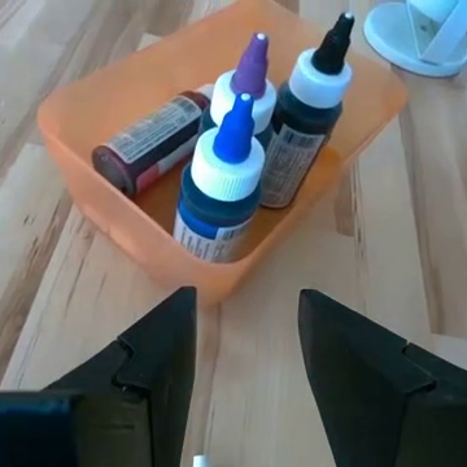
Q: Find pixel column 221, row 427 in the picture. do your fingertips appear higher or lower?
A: The fingertips are higher in the picture.
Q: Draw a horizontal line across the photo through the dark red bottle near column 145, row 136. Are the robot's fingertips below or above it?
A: In the photo, the robot's fingertips are below the dark red bottle near column 145, row 136.
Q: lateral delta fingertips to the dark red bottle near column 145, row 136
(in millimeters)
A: Estimate: 50 millimeters left.
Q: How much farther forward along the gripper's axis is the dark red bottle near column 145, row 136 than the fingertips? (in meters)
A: About 0.139 meters.
